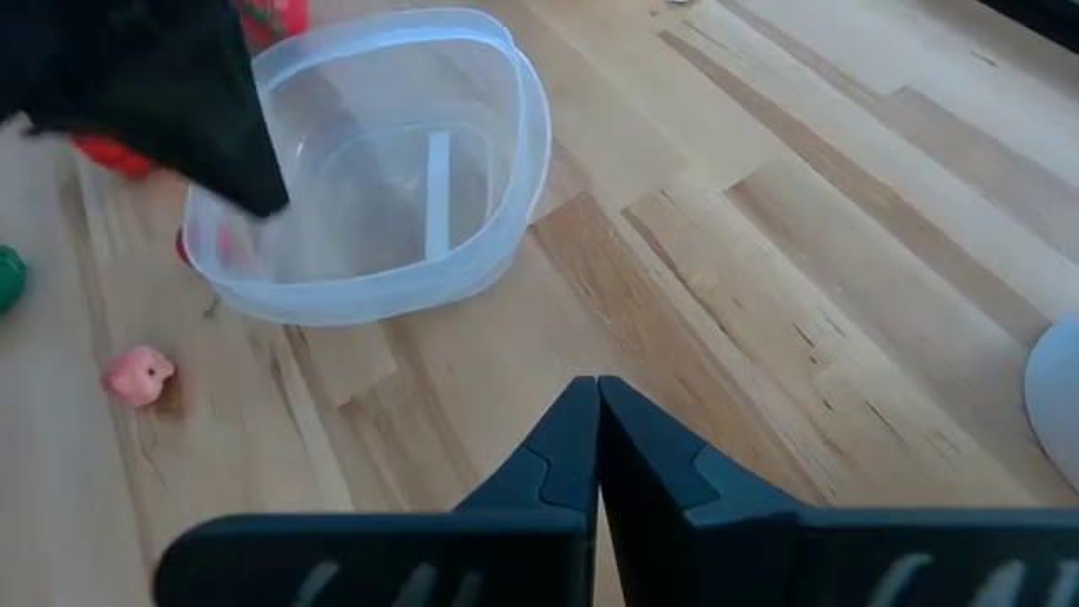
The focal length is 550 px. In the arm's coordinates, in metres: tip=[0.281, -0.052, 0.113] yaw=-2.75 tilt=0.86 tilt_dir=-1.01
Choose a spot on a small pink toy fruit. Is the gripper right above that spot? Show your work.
Small pink toy fruit: at (132, 380)
Going straight down, the gripper lands at: (638, 497)
Error right in the image ≈ -0.238 m
Error up in the image ≈ 0.056 m
Image right, in the arm's axes = (cos(yaw), sin(yaw)) = (cos(-2.75), sin(-2.75)) = (-0.924, -0.382)
Image up, in the arm's axes = (-sin(yaw), cos(yaw)) = (0.382, -0.924)
Move = error right × image right + error up × image up = -0.238 × (-0.924, -0.382) + 0.056 × (0.382, -0.924) = (0.241, 0.039) m
Target = tip + move = (0.281, -0.052) + (0.241, 0.039) = (0.522, -0.013) m
Distance to move = √(0.241² + 0.039²) = 0.244 m
Lined up (within 0.02 m)? 0.244 ≥ 0.02, so no
